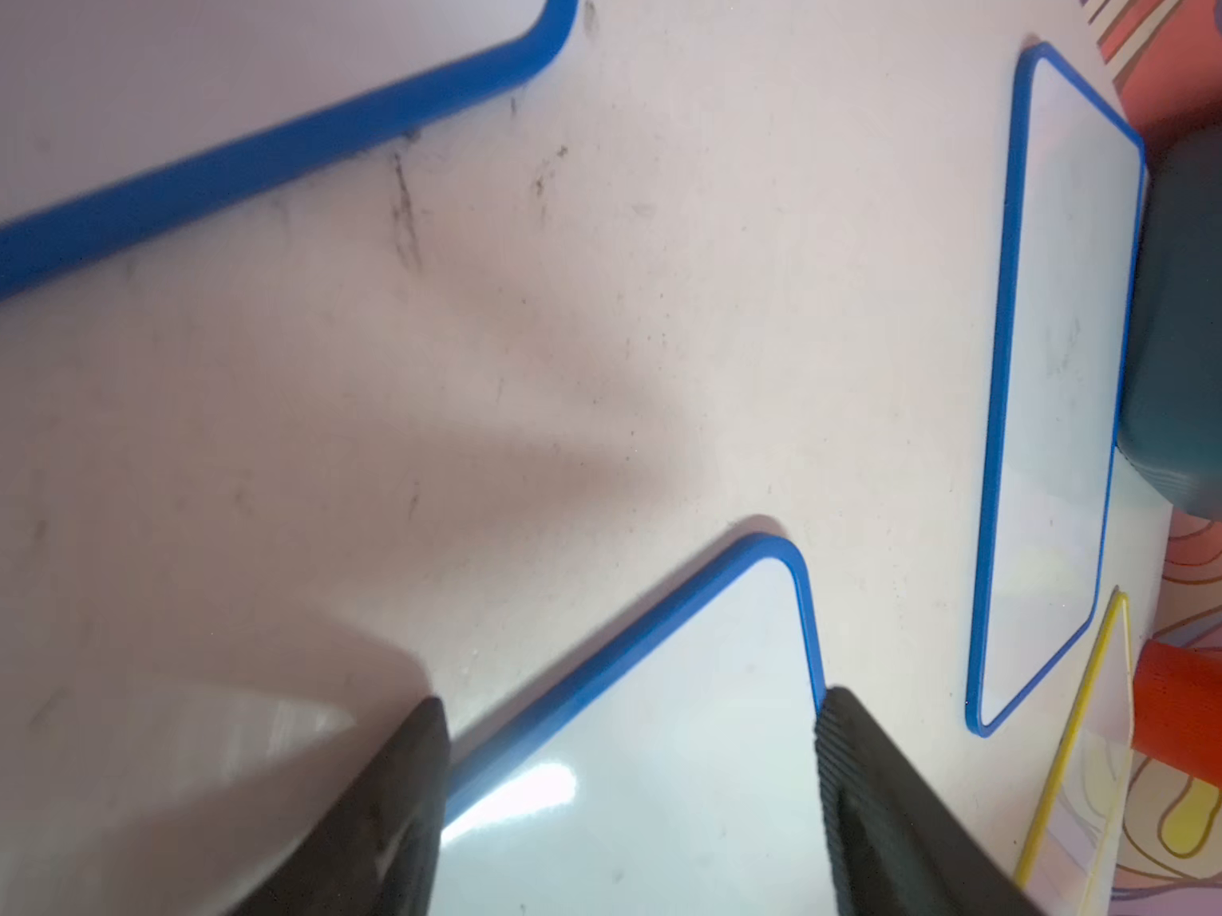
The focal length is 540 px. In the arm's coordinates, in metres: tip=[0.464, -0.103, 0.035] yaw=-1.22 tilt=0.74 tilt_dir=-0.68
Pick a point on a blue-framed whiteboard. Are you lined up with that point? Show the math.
Blue-framed whiteboard: pixel (82, 100)
Going straight down, the gripper lands at: (554, 678)
Offset right in the picture: about -0.063 m
Offset up in the picture: about 0.090 m
Picture right, in the arm's axes = (cos(yaw), sin(yaw)) = (cos(-1.22), sin(-1.22)) = (0.344, -0.939)
Picture up, in the arm's axes = (-sin(yaw), cos(yaw)) = (0.939, 0.344)
Move = offset right * picture right + offset up * picture up = -0.063 * (0.344, -0.939) + 0.090 * (0.939, 0.344) = (0.063, 0.090) m
Target = tip + move = (0.464, -0.103) + (0.063, 0.090) = (0.527, -0.013) m
Distance to move = sqrt(0.063^2 + 0.090^2) = 0.110 m
Lined up (within 0.02 m)? 0.110 >= 0.02, so no
